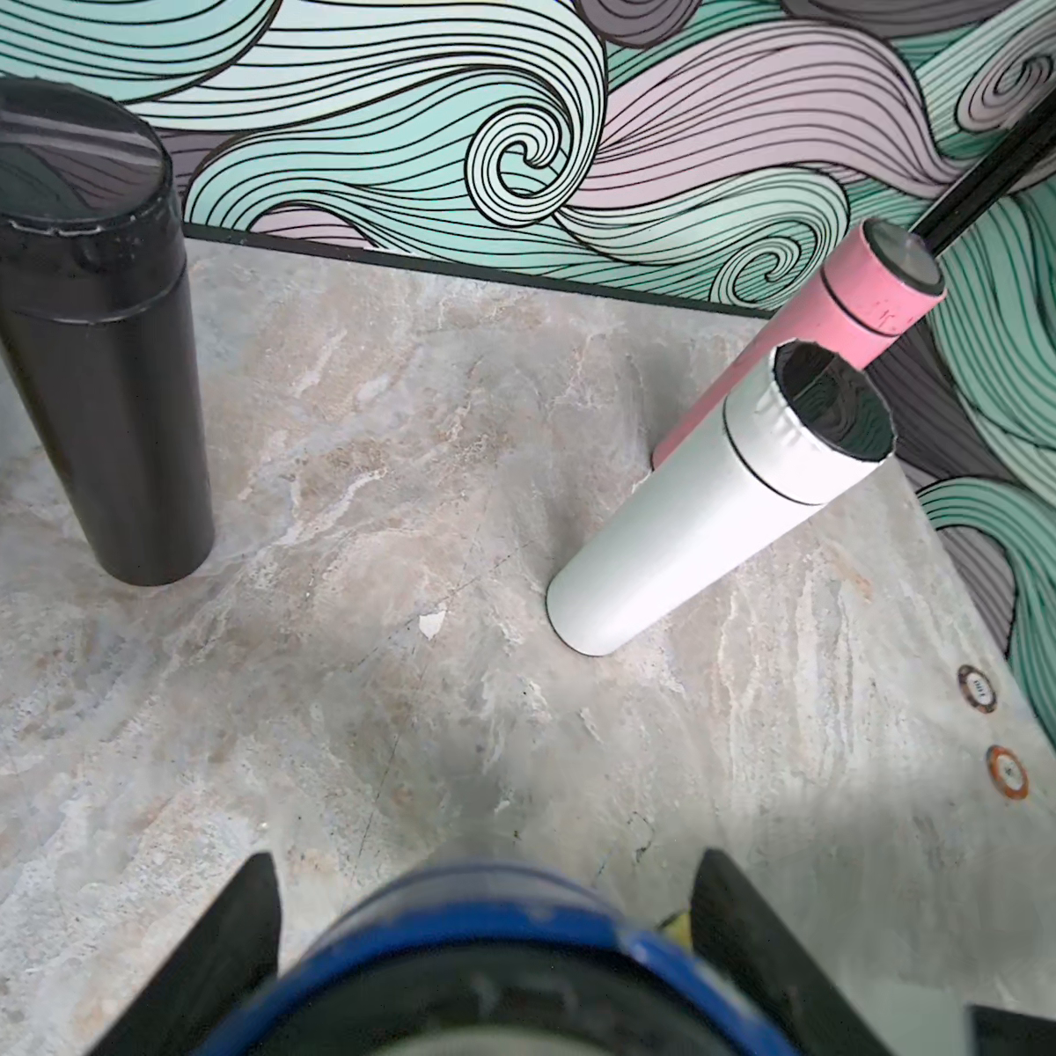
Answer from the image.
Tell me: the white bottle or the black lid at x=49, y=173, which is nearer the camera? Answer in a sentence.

The black lid is nearer.

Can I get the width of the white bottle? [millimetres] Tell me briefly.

Around 60mm across.

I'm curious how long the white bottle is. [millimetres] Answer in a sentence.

I'd say 227mm.

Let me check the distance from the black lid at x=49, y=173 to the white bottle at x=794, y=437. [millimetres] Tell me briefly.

261mm

